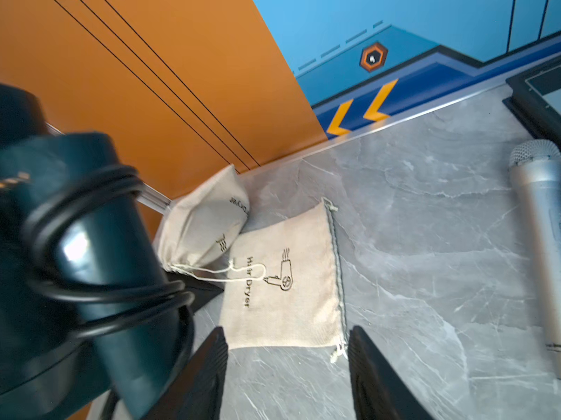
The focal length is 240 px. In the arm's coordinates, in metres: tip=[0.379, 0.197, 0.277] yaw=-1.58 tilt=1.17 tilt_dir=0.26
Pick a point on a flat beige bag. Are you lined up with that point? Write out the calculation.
Flat beige bag: at (285, 290)
Spot straight below the gripper: (406, 371)
Error right in the image ~ -0.164 m
Error up in the image ~ 0.111 m
Image right, in the arm's axes = (cos(yaw), sin(yaw)) = (cos(-1.58), sin(-1.58)) = (-0.009, -1.000)
Image up, in the arm's axes = (-sin(yaw), cos(yaw)) = (1.000, -0.009)
Move = error right * image right + error up * image up = -0.164 * (-0.009, -1.000) + 0.111 * (1.000, -0.009) = (0.112, 0.163) m
Target = tip + move = (0.379, 0.197) + (0.112, 0.163) = (0.491, 0.360) m
Length of the move = sqrt(0.112**2 + 0.163**2) = 0.198 m
Lined up (within 0.02 m)? 0.198 >= 0.02, so no
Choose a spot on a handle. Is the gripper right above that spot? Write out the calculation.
Handle: at (114, 254)
Spot straight below the gripper: (406, 371)
Error right in the image ~ -0.049 m
Error up in the image ~ 0.026 m
Image right, in the arm's axes = (cos(yaw), sin(yaw)) = (cos(-1.58), sin(-1.58)) = (-0.009, -1.000)
Image up, in the arm's axes = (-sin(yaw), cos(yaw)) = (1.000, -0.009)
Move = error right * image right + error up * image up = -0.049 * (-0.009, -1.000) + 0.026 * (1.000, -0.009) = (0.026, 0.049) m
Target = tip + move = (0.379, 0.197) + (0.026, 0.049) = (0.405, 0.246) m
Length of the move = sqrt(0.026**2 + 0.049**2) = 0.055 m
Lined up (within 0.02 m)? 0.055 >= 0.02, so no
